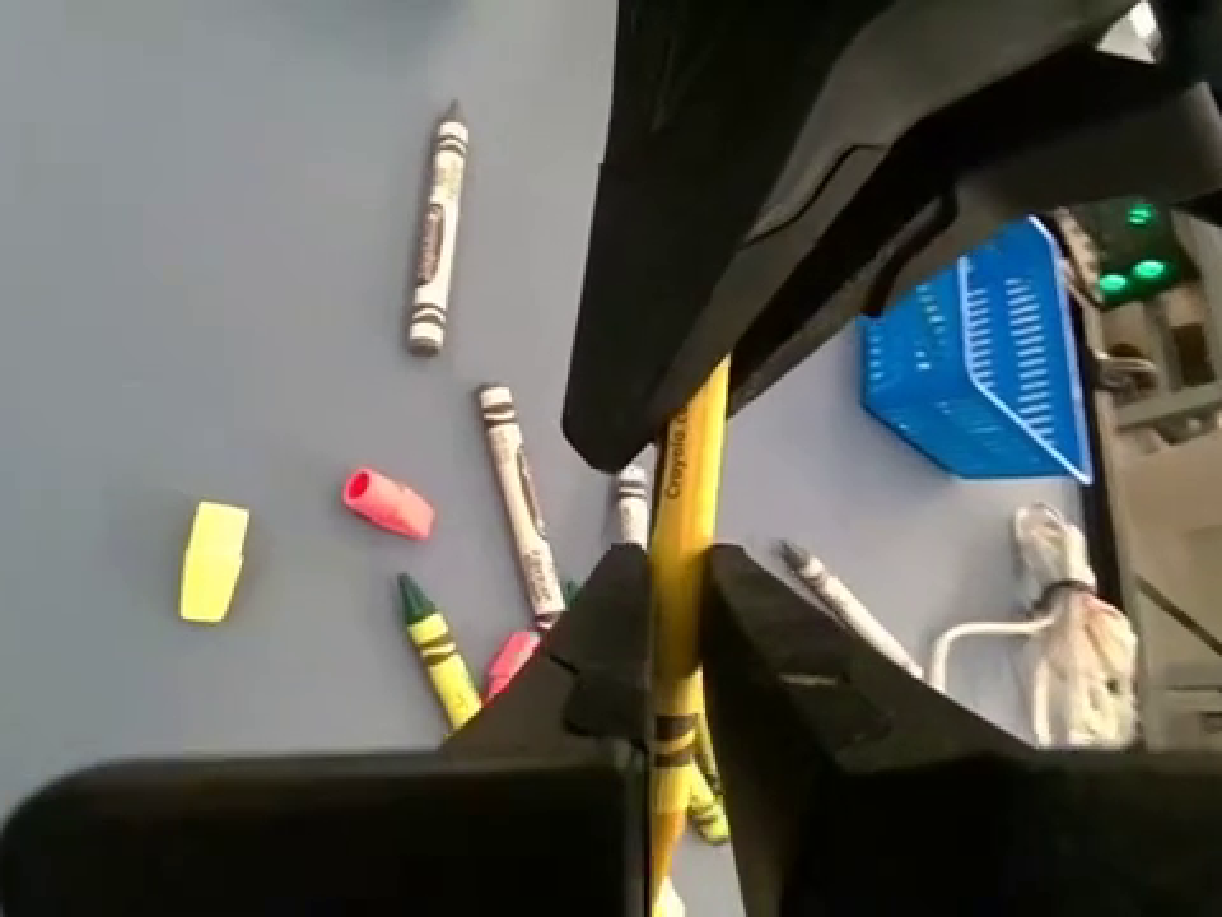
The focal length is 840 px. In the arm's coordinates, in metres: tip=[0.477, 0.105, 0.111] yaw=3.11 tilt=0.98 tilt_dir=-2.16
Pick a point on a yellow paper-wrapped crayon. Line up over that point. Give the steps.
Yellow paper-wrapped crayon: pixel (670, 510)
Where the gripper would land: (336, 697)
Gap right in the image ≈ -0.006 m, after correcting for the viewing angle (in raw pixels, the point is right of the landing spot)
Gap up in the image ≈ 0.009 m
Image right, in the arm's axes = (cos(yaw), sin(yaw)) = (cos(3.11), sin(3.11)) = (-1.000, 0.032)
Image up, in the arm's axes = (-sin(yaw), cos(yaw)) = (-0.032, -1.000)
Move = gap right * image right + gap up * image up = -0.006 * (-1.000, 0.032) + 0.009 * (-0.032, -1.000) = (0.006, -0.009) m
Goal = tip + move = (0.477, 0.105) + (0.006, -0.009) = (0.483, 0.096) m
Length of the move = sqrt(0.006^2 + (-0.009)^2) = 0.011 m
Lined up already (within 0.02 m)? 0.011 < 0.02, so yes
